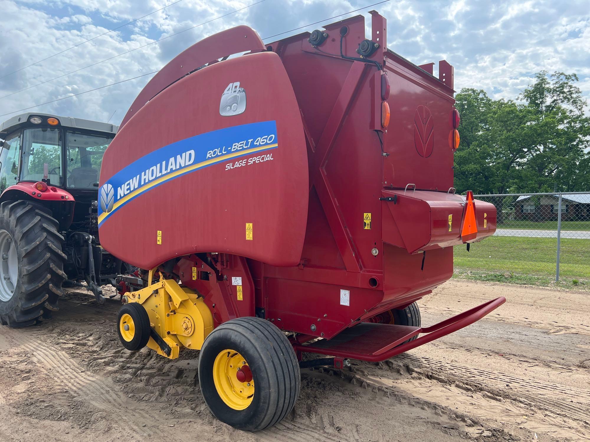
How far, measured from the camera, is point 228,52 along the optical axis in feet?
10.9

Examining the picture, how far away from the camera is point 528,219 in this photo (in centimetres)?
1045

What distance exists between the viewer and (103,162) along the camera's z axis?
4.36m

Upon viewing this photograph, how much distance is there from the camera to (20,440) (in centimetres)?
288

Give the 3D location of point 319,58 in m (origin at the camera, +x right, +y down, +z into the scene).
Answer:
(0.18, -1.20, 3.14)

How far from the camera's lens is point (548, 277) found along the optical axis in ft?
27.3

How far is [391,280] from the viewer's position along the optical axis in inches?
116

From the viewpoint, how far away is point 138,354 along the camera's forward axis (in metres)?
4.45

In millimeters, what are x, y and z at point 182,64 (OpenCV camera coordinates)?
(-970, -1347, 3639)

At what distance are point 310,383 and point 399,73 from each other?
263 centimetres

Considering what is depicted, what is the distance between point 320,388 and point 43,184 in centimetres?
440

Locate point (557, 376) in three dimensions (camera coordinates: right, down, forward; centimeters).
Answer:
(242, 143, 390)

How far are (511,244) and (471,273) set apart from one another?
16.2 ft

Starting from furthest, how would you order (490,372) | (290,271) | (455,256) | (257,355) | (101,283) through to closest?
(455,256) → (101,283) → (490,372) → (290,271) → (257,355)

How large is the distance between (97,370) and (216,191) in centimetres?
229

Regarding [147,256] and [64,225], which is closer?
[147,256]

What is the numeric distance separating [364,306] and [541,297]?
5334mm

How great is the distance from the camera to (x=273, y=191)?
283 centimetres

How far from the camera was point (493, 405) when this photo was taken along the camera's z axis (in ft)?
10.8

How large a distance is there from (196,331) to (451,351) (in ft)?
9.02

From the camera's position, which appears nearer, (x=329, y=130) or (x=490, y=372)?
(x=329, y=130)

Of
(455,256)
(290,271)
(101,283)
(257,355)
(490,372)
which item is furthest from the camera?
(455,256)
